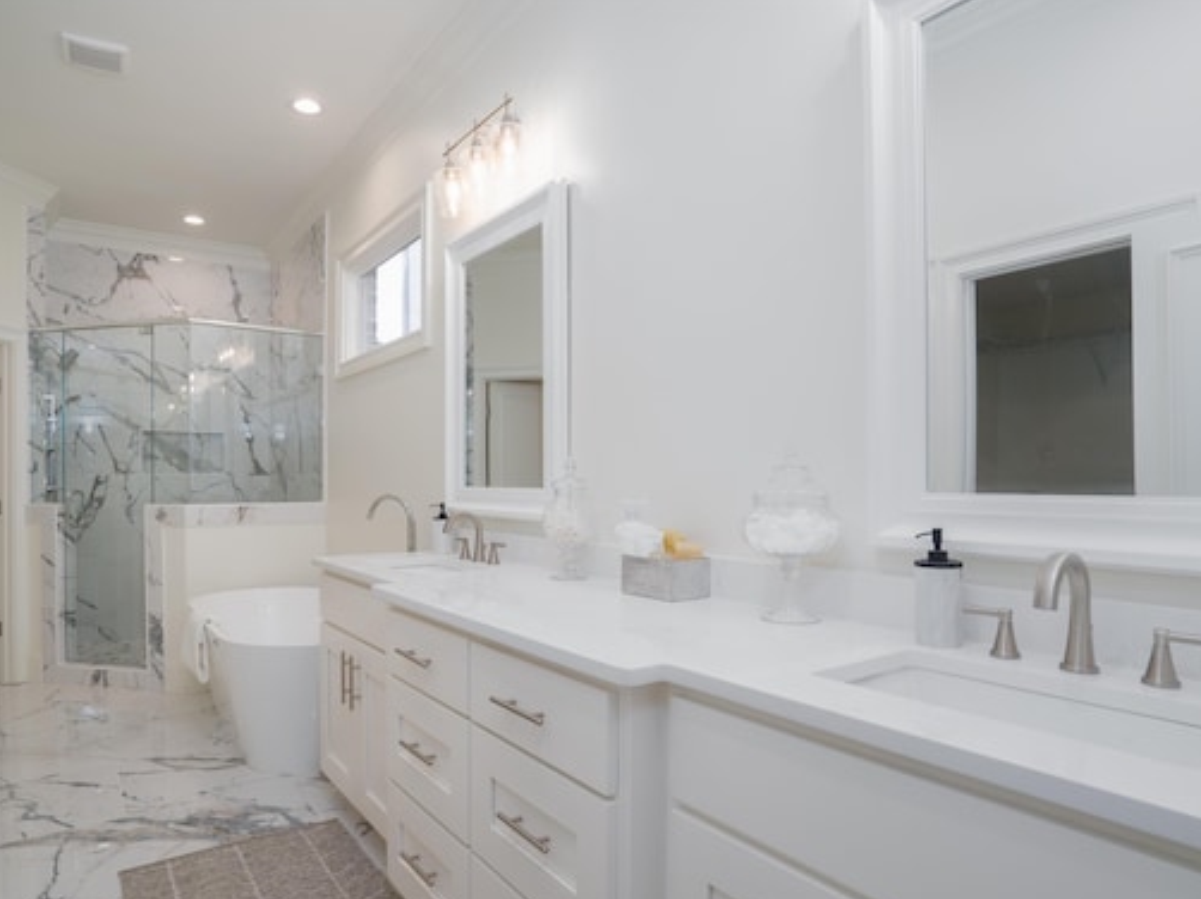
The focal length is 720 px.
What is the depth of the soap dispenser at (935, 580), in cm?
114.6
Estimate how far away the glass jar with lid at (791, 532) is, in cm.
137.3
